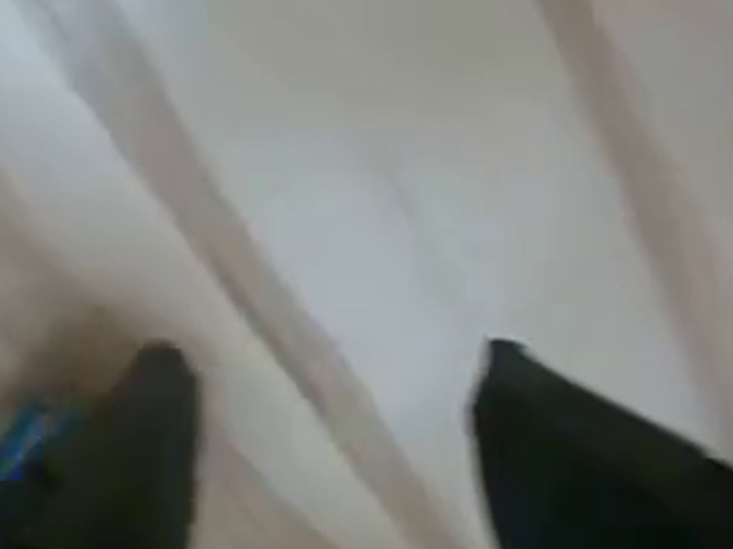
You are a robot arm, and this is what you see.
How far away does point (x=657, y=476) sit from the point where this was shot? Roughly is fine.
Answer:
around 3 in
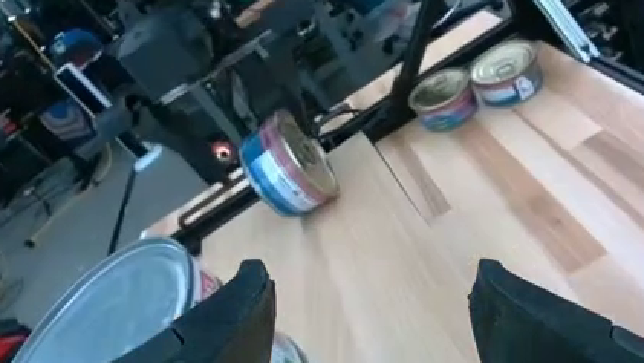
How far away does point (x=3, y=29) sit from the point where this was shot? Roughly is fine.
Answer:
around 151 in
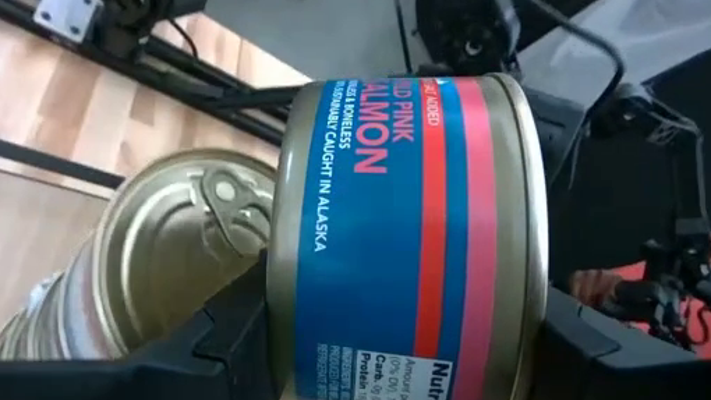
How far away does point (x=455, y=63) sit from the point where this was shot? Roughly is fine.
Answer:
around 15 in
